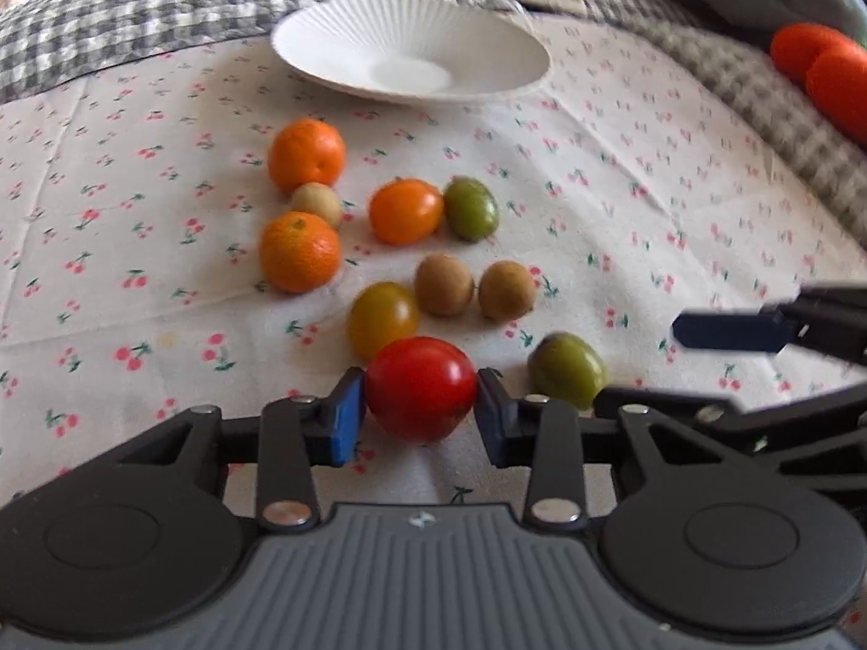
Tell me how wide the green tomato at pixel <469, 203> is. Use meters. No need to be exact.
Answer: 0.03 meters
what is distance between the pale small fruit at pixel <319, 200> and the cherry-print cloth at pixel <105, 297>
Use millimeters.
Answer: 121 millimeters
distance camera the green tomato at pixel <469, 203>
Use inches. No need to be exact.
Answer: 9 inches
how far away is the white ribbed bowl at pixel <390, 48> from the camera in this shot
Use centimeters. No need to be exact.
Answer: 37 centimeters
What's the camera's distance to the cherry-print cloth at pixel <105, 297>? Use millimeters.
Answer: 188 millimeters
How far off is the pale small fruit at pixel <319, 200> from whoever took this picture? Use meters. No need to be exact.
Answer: 0.22 meters
